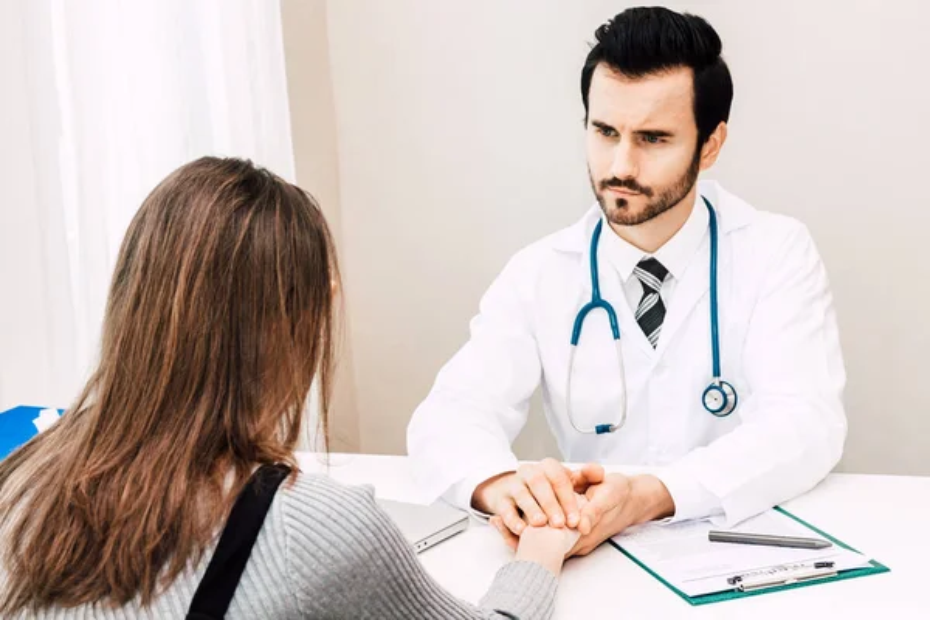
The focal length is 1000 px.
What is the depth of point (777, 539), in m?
1.293
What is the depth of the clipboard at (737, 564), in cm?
117.7
